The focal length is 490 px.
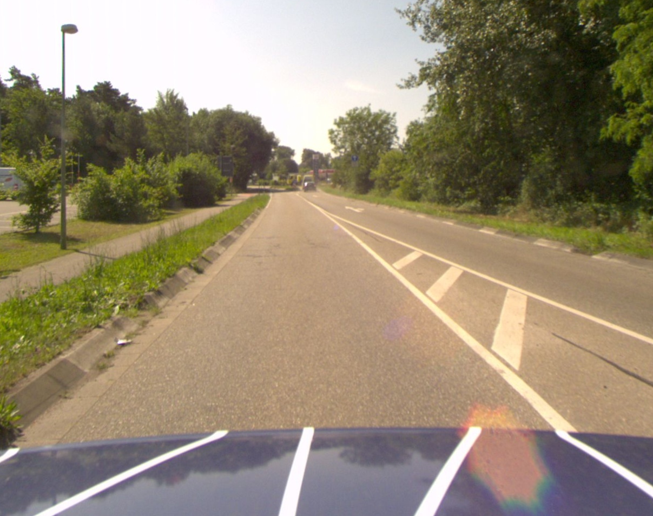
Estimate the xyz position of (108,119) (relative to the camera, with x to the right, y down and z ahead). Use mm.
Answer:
(-34117, -21497, 73480)

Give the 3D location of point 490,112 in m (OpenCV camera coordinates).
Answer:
(7.31, -6.46, 21.48)

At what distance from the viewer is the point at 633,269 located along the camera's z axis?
941 cm

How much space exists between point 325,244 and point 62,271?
20.1 ft

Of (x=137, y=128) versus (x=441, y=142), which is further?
(x=137, y=128)

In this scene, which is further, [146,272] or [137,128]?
[137,128]

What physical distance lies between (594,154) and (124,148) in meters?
64.3

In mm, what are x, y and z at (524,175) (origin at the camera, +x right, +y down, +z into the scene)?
(8658, -3691, 21606)

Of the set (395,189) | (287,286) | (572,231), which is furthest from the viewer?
(395,189)

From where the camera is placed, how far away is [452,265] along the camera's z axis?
381 inches

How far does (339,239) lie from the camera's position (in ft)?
45.2

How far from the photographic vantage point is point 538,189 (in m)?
19.3

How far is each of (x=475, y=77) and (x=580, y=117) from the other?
538 centimetres

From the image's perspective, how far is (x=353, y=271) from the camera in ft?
30.0

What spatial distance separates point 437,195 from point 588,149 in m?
9.43

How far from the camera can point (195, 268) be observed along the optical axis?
8.69 metres

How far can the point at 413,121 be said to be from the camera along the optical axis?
5782 cm

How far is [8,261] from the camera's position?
12.3 meters

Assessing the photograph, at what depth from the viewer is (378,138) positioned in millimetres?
54350

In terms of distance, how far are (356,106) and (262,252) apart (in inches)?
1905

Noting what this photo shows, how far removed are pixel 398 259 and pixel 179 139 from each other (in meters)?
67.4

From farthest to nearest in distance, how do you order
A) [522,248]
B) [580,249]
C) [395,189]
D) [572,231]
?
[395,189] > [572,231] > [522,248] > [580,249]
